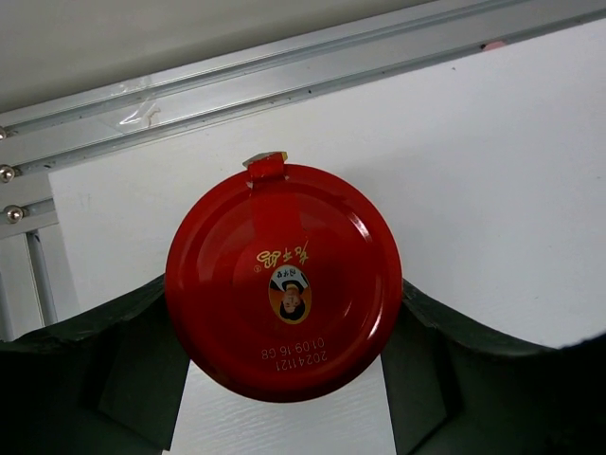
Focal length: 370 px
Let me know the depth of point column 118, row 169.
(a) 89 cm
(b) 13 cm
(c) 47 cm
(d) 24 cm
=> (d) 24 cm
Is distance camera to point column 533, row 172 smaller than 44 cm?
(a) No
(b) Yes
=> (b) Yes
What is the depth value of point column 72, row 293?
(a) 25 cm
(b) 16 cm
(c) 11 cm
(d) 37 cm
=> (a) 25 cm
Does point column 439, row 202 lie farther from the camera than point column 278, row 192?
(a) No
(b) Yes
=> (b) Yes
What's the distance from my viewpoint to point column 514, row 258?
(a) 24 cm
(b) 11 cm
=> (a) 24 cm
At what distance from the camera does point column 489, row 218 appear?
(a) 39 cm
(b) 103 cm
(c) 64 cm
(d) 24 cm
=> (d) 24 cm
